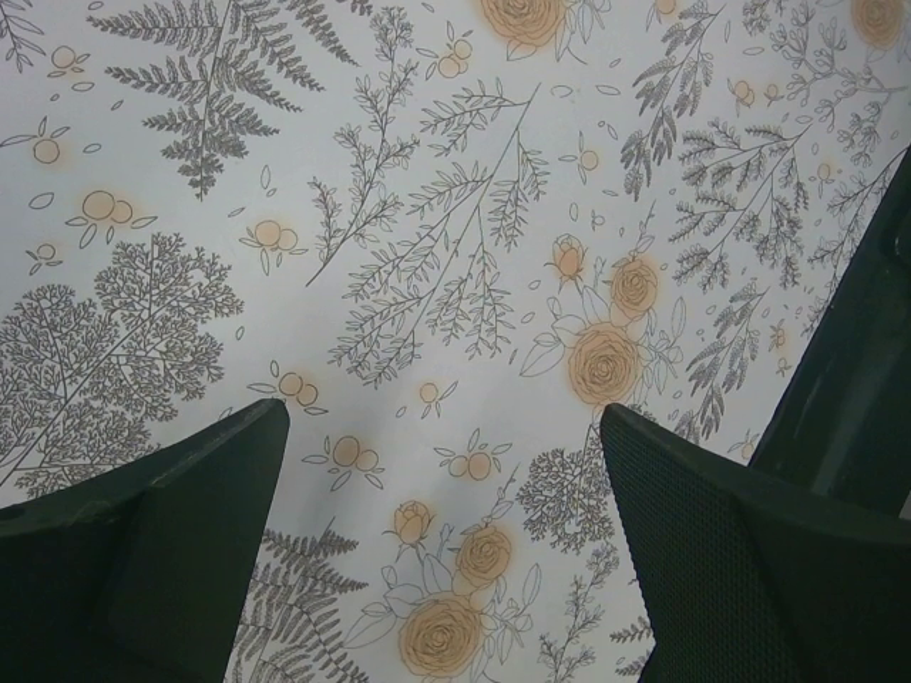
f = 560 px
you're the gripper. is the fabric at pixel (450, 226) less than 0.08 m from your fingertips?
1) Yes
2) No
2)
